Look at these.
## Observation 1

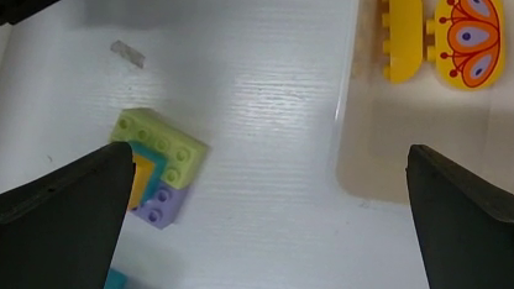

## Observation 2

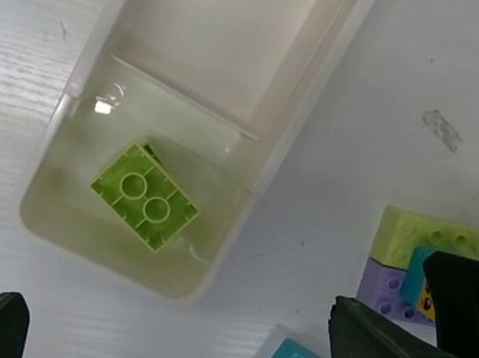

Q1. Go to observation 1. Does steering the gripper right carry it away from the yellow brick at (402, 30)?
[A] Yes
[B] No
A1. B

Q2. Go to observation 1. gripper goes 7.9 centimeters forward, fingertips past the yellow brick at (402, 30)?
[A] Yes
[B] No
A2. B

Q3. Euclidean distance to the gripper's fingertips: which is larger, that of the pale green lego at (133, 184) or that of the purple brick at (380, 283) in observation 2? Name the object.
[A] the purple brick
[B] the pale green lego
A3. A

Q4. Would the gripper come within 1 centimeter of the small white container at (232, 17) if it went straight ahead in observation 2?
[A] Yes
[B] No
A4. B

